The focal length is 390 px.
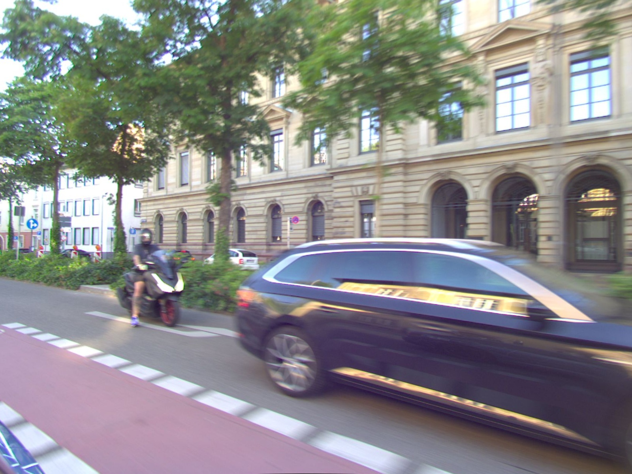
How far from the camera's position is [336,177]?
2194cm

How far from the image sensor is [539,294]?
262 cm

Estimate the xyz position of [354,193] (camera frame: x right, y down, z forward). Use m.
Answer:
(2.05, -2.26, 21.13)

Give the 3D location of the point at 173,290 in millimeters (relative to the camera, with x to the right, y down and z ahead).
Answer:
(-2519, 925, 6944)

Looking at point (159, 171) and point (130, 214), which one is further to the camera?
point (130, 214)

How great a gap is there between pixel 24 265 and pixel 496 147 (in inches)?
810

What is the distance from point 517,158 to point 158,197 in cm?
2780

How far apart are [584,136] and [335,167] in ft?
39.8

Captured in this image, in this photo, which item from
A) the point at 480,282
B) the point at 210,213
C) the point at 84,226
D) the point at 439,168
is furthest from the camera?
the point at 84,226

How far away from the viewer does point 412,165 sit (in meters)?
19.4

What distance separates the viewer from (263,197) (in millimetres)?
26493

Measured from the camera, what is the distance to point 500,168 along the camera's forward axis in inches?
673

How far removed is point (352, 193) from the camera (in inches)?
837

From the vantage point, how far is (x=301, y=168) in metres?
24.8

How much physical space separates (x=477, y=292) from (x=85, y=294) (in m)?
11.4

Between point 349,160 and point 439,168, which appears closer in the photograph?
point 439,168

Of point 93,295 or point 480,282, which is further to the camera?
point 93,295

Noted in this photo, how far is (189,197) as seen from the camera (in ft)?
104

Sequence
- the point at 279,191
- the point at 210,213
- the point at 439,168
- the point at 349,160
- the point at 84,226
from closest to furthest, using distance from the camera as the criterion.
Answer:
the point at 439,168, the point at 349,160, the point at 279,191, the point at 210,213, the point at 84,226

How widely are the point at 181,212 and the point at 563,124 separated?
98.7 feet

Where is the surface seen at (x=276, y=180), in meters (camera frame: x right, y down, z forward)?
(-2.57, -3.55, 25.40)

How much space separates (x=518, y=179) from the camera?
19.8 metres

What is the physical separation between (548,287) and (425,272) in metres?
0.83
